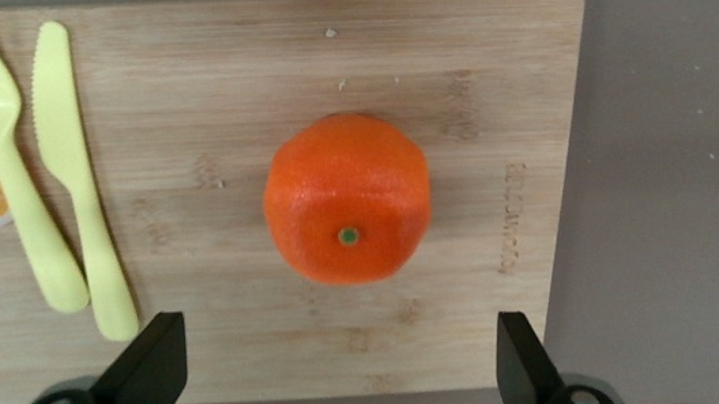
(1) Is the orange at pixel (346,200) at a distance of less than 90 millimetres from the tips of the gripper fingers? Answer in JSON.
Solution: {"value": true}
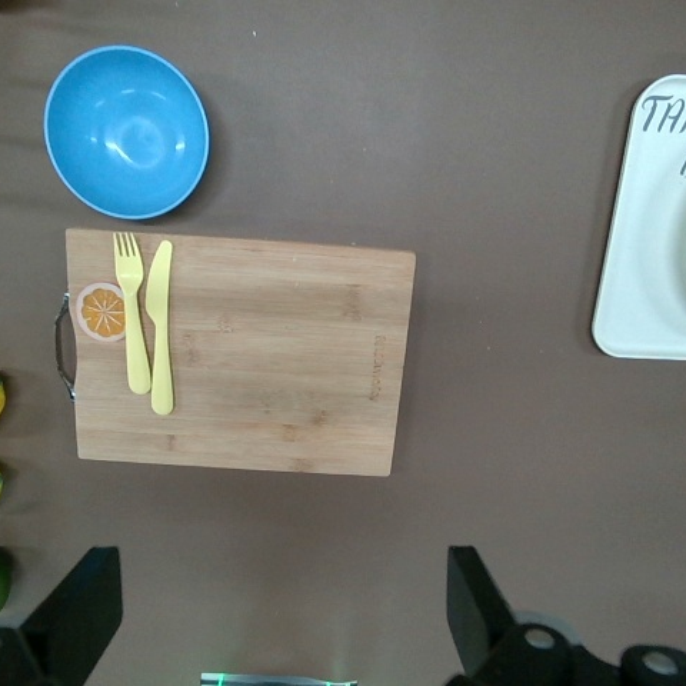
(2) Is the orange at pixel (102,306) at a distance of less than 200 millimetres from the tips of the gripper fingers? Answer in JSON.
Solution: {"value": false}
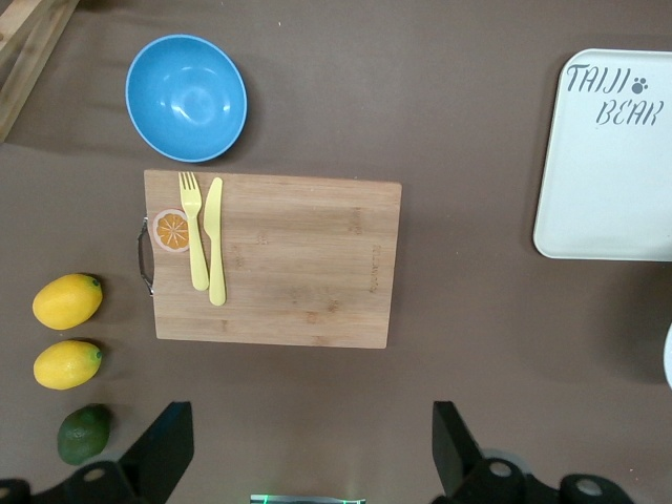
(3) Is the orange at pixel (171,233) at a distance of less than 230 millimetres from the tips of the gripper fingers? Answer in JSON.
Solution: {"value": false}
